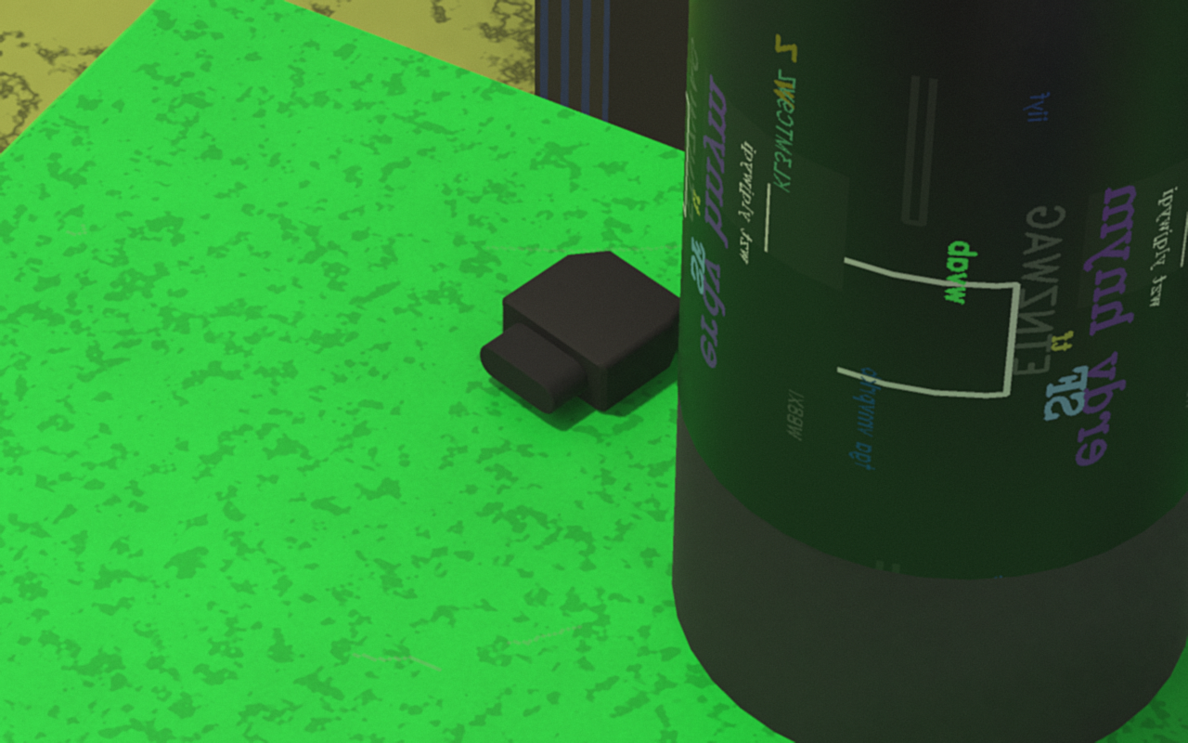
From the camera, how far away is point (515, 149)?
78.1 centimetres

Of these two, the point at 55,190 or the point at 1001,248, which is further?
the point at 55,190

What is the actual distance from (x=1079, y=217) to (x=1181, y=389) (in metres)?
0.045

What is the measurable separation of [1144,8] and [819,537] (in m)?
0.100

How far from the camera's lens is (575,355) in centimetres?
73.4

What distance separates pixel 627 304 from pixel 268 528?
0.066m

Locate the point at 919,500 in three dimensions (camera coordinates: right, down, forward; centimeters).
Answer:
(4.3, 1.7, 64.8)

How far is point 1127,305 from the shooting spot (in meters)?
0.629

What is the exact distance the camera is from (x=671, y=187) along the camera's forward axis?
0.775m

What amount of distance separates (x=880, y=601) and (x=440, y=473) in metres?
0.091

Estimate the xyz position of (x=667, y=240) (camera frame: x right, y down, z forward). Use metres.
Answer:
(0.012, -0.021, 0.766)

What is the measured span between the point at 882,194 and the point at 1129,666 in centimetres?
10.2

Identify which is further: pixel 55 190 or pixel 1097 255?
pixel 55 190

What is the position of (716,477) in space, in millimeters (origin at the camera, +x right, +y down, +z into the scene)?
(17, 15, 671)

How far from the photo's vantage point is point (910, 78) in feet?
1.965

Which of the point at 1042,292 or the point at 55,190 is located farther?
the point at 55,190

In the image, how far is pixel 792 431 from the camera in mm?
650

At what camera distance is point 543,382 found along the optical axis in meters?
0.731

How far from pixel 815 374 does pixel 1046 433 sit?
0.031 meters

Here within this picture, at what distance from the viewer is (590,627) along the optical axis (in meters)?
0.705

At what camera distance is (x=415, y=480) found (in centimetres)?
72.7
